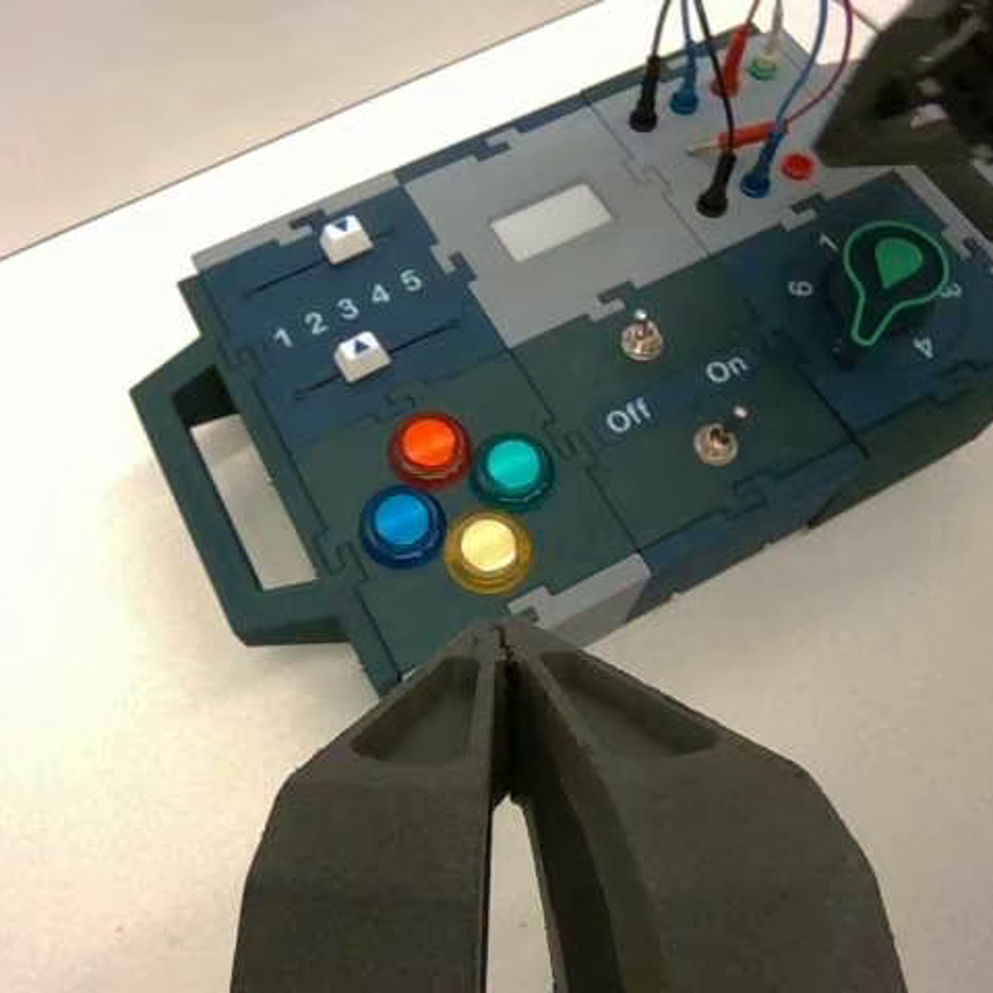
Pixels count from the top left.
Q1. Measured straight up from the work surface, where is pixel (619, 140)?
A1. 7.6 cm

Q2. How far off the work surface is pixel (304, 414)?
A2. 7.5 cm

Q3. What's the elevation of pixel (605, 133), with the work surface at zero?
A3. 7.6 cm

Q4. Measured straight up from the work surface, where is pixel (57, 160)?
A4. 3.9 cm

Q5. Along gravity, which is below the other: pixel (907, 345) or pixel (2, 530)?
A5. pixel (2, 530)

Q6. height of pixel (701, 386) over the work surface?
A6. 7.6 cm

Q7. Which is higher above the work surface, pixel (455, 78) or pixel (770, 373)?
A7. pixel (770, 373)

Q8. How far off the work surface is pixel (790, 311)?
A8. 7.6 cm

